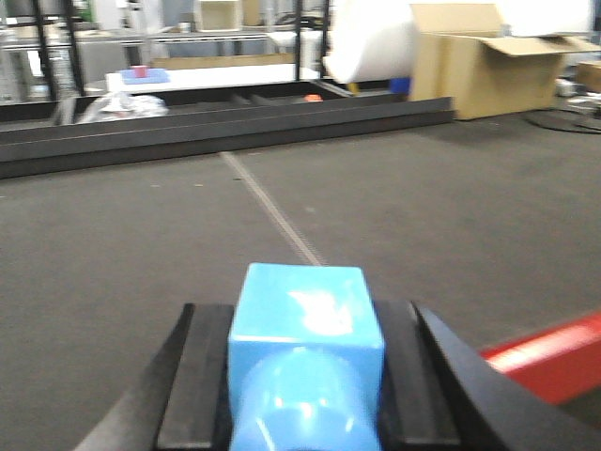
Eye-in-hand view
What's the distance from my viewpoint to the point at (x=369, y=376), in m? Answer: 0.093 m
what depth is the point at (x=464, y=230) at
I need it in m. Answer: 0.908 m
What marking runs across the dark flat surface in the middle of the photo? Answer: A thin, pale straight line
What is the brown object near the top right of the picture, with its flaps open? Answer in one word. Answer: Box
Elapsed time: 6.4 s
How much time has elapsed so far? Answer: 6.4 seconds
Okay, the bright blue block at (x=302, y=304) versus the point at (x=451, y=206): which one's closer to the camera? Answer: The bright blue block
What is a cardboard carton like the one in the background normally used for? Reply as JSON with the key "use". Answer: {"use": "storing or shipping things"}
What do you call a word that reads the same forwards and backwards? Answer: A word that reads the same in both directions is called a palindrome.
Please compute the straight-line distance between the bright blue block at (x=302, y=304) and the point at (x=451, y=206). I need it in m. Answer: 0.936 m
